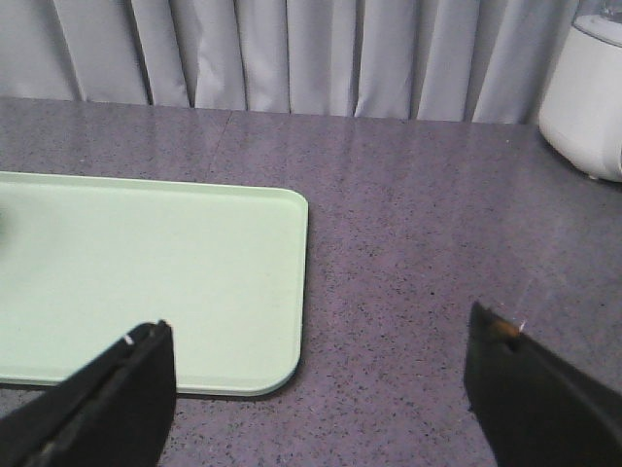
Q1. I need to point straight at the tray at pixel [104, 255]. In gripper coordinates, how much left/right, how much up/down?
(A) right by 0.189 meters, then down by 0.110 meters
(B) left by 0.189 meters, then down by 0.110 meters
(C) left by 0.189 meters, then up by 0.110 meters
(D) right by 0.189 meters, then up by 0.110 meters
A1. B

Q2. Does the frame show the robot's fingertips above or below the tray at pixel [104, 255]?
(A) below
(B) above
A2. A

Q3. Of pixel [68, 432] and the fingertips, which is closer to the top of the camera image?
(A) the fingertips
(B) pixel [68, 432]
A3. A

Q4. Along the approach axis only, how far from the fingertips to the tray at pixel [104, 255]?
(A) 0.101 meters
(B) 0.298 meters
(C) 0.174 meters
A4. B

